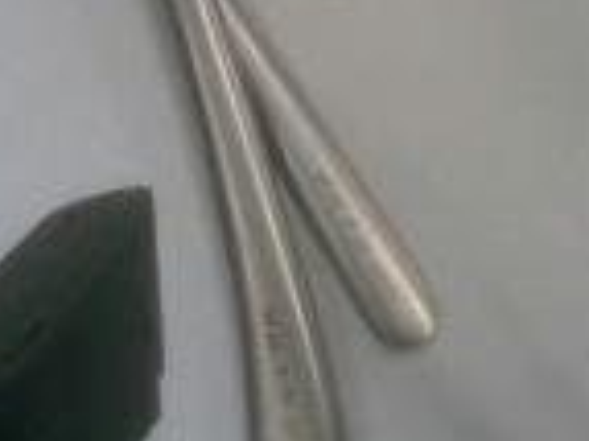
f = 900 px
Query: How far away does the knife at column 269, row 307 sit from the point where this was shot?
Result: 16.8 cm
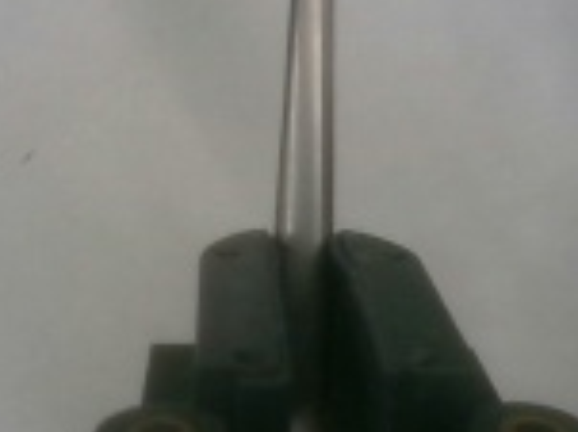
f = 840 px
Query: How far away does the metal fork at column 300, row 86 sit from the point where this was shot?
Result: 9.1 cm
